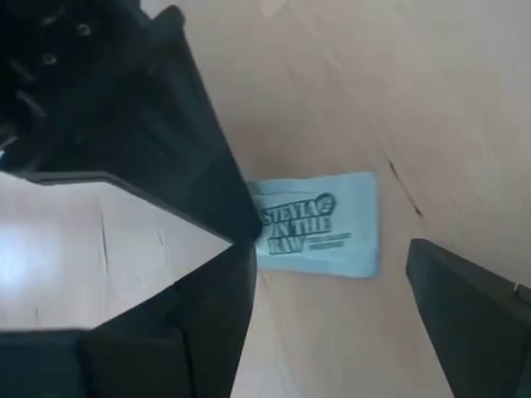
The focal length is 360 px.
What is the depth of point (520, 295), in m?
0.066
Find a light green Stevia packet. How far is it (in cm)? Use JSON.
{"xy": [318, 226], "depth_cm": 12.6}
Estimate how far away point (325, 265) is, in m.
0.123
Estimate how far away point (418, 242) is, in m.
0.104
